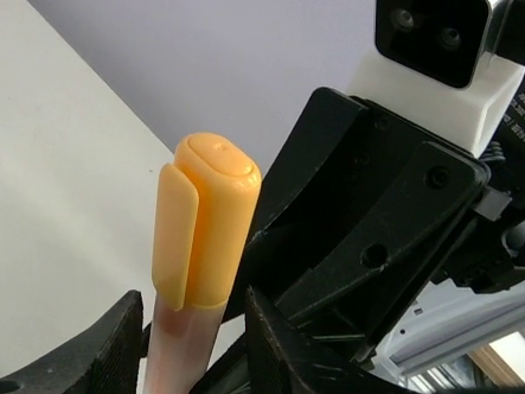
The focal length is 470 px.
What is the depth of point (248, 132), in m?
0.790
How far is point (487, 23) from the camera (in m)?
0.141
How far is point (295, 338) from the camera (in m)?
0.101
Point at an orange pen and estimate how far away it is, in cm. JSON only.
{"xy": [207, 196], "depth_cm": 10.0}
